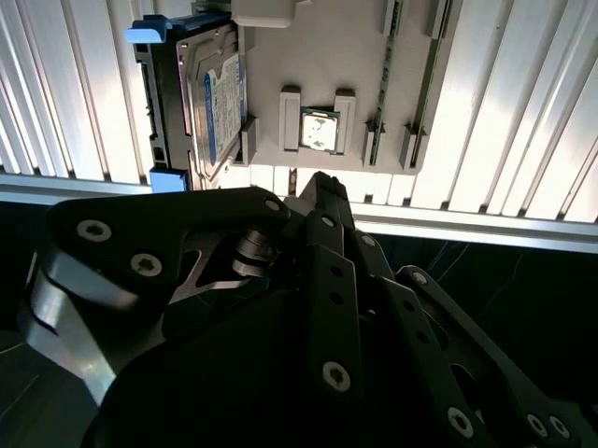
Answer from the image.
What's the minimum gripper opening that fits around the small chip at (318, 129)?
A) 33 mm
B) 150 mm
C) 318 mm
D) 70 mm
A)
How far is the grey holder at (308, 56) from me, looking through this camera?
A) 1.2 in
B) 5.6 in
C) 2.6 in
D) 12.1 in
D)
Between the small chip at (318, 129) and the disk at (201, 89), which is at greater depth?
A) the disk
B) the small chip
B)
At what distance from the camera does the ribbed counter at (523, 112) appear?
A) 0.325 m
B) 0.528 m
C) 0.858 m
A)
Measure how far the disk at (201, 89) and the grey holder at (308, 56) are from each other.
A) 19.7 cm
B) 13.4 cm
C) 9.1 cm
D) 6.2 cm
B)
